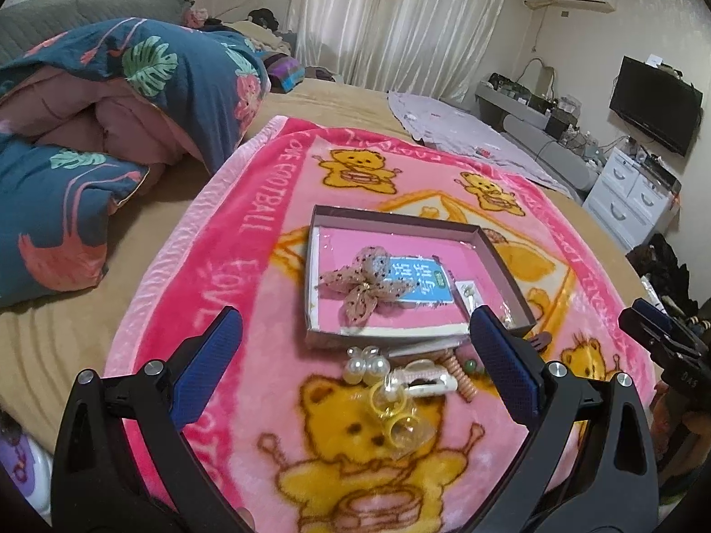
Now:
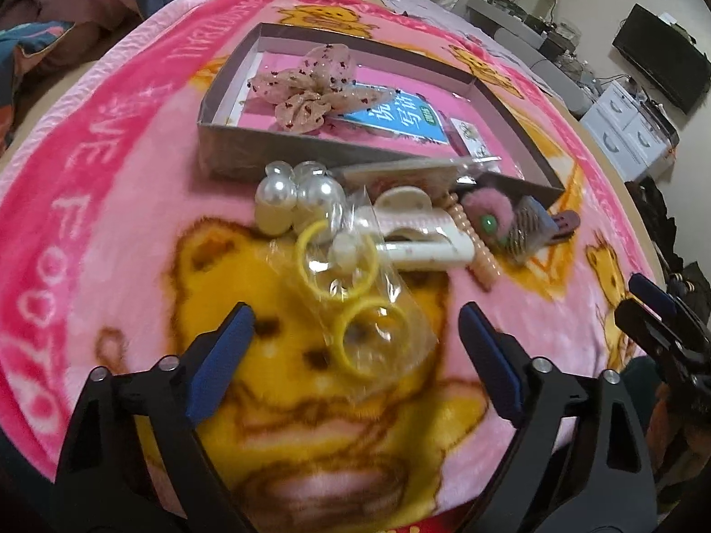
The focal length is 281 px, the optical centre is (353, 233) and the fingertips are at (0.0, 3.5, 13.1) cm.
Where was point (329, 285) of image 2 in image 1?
[384, 410]
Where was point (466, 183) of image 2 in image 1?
[457, 345]
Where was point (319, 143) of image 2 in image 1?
[375, 338]
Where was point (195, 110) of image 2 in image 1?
[285, 295]
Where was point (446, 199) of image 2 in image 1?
[445, 356]
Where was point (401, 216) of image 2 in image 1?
[418, 372]
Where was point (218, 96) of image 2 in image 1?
[307, 298]
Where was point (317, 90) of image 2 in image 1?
[366, 283]
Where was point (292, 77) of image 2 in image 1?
[350, 276]
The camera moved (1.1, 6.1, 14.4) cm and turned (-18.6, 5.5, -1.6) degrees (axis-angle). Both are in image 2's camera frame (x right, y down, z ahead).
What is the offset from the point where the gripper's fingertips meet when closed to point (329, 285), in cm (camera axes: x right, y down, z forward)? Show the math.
Match in image 1: (384, 410)
Lens distortion: too large to triangulate
Depth by eye ~ 11.2 cm
Right of the camera = (x - centre x) * depth / focal length = (329 - 353) * 11.2 / 281 = -1.0 cm
Down from the camera = (y - centre y) * depth / focal length = (285 - 233) * 11.2 / 281 = 2.1 cm
From the fingertips = (right, down, depth) - fingertips = (-1.0, 2.1, 11.2) - (0.0, 3.5, 13.1) = (-1.0, -1.4, -1.9) cm
Between the fingers? no
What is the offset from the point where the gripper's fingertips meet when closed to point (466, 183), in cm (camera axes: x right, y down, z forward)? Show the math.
Match in image 1: (457, 345)
Lens distortion: too large to triangulate
Depth by eye ~ 17.2 cm
Right of the camera ~ 7.4 cm
Down from the camera ~ -3.3 cm
From the fingertips = (right, down, depth) - fingertips = (7.4, -3.3, 17.2) - (0.0, 3.5, 13.1) = (7.4, -6.8, 4.1) cm
Between the fingers? no
